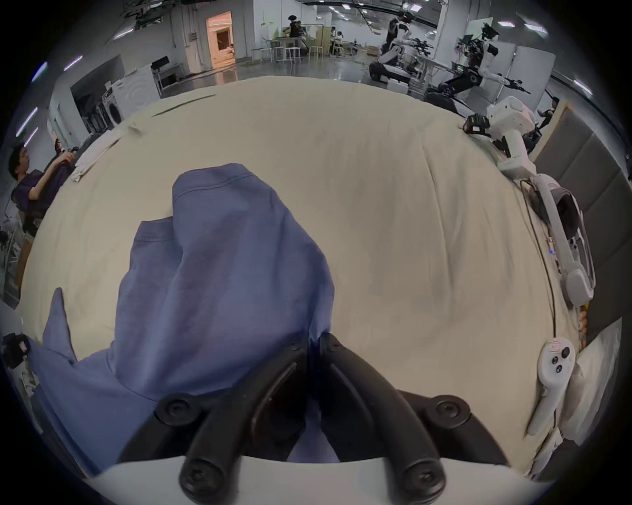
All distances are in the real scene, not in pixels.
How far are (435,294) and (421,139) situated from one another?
257mm

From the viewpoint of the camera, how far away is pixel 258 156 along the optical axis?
0.605ft

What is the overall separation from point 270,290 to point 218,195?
86mm

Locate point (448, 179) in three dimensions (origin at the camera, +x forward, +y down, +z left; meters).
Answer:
(0.193, -0.096, -0.174)

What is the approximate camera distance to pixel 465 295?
124 mm

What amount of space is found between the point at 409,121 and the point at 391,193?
0.247 m

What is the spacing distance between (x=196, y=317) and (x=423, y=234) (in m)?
0.189

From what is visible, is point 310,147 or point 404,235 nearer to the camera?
point 404,235

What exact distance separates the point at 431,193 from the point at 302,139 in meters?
0.164

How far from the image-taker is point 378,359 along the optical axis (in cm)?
10.3

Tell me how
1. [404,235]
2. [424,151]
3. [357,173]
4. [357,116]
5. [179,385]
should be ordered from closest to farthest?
[179,385], [404,235], [357,173], [424,151], [357,116]

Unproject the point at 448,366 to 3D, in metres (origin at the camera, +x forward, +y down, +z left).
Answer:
(0.098, 0.084, -0.097)

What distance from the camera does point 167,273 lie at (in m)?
0.110

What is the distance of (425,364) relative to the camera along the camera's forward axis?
10.0cm

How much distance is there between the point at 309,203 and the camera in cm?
15.5

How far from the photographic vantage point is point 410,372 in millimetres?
98

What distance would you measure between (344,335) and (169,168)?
274 millimetres

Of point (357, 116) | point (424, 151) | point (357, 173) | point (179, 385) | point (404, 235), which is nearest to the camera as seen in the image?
point (179, 385)

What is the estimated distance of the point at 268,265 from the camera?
0.121 m

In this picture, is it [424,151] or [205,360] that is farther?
[424,151]

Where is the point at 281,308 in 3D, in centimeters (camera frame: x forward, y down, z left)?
(10.9, 3.4, 2.1)

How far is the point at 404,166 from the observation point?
19.3cm

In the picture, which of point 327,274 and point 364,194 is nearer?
point 327,274
